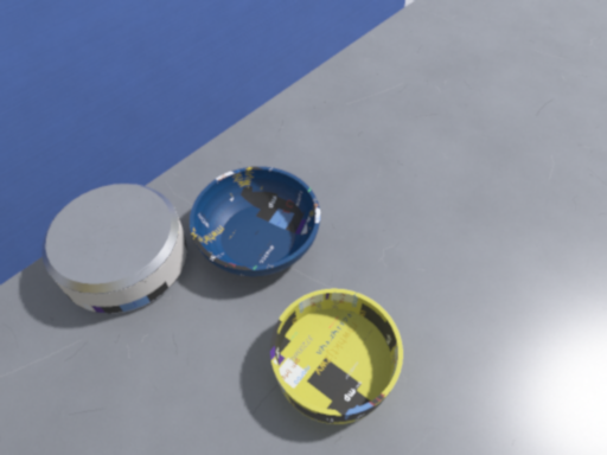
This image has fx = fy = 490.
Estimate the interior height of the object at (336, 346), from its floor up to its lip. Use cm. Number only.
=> 2
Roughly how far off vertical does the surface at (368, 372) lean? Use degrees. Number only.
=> 90
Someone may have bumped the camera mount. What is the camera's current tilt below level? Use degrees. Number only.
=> 54
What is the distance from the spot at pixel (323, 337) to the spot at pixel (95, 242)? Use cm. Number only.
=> 15
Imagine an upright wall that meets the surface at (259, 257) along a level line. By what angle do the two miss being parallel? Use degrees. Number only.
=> 90
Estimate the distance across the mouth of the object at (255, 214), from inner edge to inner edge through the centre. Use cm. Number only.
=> 8
